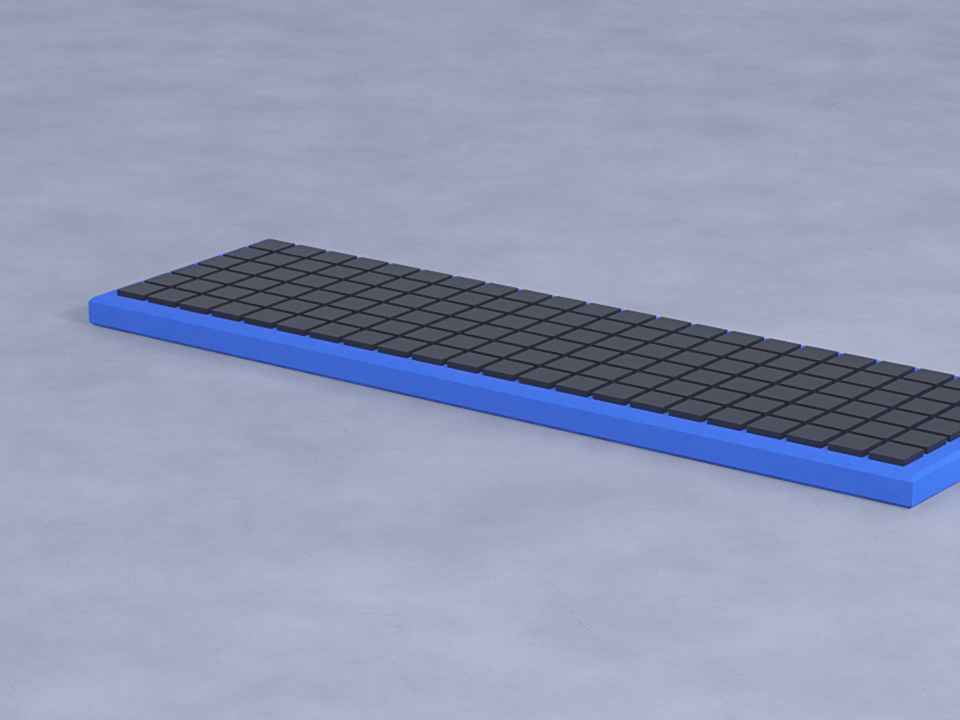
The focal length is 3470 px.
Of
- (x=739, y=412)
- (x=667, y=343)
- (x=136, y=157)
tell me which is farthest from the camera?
(x=136, y=157)

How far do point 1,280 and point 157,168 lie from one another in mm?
230

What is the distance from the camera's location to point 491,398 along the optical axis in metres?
1.477

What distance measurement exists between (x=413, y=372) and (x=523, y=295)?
0.114 meters

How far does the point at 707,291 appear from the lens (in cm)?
166.4

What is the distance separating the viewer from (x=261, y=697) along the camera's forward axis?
1186 mm

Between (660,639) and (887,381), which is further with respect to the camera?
(887,381)

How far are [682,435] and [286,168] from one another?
0.527 meters

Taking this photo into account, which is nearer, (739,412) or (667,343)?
(739,412)

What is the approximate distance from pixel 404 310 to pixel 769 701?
435 millimetres

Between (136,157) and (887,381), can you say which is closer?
(887,381)

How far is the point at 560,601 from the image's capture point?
1272 millimetres

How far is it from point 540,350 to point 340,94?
1.918 feet

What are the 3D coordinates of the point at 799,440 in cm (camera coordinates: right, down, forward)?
(12.9, 3.2, 140.0)

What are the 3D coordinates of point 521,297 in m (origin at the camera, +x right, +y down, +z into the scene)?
(0.019, -0.029, 1.593)

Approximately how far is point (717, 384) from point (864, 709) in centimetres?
31.5

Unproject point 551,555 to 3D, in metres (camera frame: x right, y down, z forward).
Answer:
(0.027, 0.074, 1.318)

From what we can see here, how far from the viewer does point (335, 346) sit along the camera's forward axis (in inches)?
60.23

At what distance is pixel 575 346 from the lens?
59.82 inches

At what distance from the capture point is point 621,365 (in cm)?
149.3

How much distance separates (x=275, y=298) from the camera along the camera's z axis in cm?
159.2

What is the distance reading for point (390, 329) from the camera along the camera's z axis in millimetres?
1544

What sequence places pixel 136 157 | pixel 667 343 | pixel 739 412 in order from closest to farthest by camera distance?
pixel 739 412, pixel 667 343, pixel 136 157
